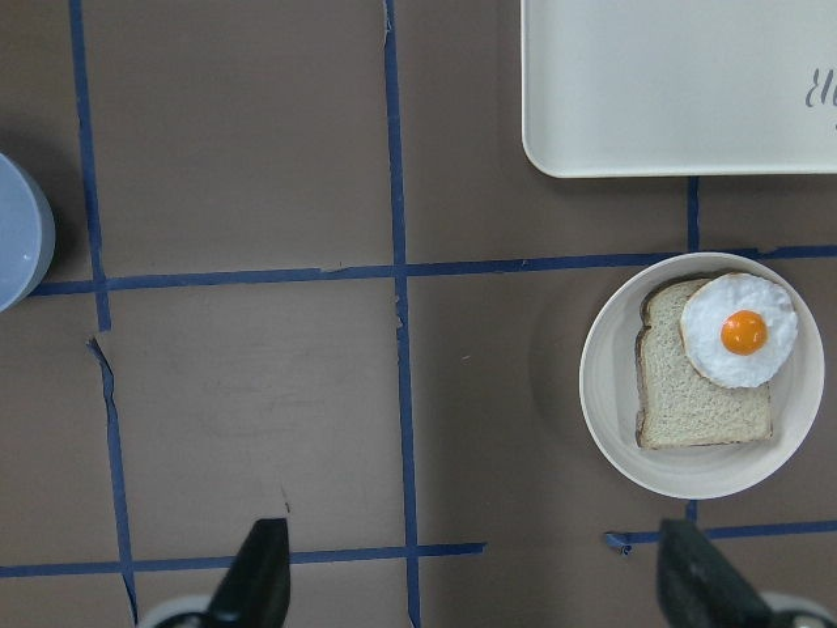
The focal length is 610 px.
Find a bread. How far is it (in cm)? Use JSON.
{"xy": [687, 411], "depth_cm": 49.0}
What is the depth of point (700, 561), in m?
0.125
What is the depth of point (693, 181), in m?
0.492
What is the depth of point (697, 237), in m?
0.497
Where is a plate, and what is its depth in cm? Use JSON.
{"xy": [716, 470], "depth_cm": 50.3}
